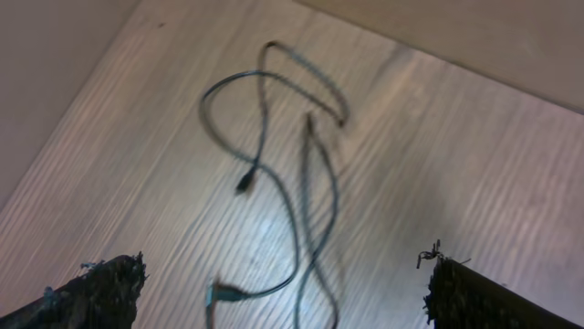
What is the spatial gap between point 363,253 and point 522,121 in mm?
248

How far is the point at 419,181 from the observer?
0.35 meters

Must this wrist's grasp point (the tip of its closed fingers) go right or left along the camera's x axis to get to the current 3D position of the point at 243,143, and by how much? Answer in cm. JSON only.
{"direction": "left", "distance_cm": 6.0}

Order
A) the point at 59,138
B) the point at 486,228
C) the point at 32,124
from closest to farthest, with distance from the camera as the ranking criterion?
the point at 486,228 < the point at 32,124 < the point at 59,138

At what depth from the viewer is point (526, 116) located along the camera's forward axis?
0.35m

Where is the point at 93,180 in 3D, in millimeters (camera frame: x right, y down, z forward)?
(-267, 24, 400)

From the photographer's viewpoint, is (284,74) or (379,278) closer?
(379,278)

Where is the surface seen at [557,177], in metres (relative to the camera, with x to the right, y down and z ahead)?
(0.306, 0.017, 0.333)

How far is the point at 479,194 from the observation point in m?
0.34

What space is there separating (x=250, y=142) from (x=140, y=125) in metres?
0.16

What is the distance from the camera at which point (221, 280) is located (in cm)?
35.4

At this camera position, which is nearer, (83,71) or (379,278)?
(379,278)

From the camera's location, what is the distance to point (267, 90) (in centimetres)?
39.7

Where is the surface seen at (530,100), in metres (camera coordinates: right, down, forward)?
(0.292, -0.076, 0.354)

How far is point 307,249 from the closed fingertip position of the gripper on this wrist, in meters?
0.26

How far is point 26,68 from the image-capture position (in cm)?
35.8

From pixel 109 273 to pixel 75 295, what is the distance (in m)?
0.01

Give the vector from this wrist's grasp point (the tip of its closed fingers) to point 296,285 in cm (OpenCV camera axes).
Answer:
(0.8, 10.7, 24.8)

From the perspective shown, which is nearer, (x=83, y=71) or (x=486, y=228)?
(x=486, y=228)

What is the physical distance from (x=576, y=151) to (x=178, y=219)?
0.48 meters

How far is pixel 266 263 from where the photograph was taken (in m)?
0.35

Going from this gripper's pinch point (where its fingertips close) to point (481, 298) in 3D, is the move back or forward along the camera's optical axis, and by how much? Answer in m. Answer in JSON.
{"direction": "back", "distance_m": 0.022}

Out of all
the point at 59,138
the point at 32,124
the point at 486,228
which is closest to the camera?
the point at 486,228

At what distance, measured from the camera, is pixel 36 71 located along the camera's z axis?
37.0 centimetres

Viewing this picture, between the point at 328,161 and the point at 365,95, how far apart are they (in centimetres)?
9.9

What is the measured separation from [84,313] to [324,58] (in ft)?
1.26

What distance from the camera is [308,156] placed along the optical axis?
0.37m
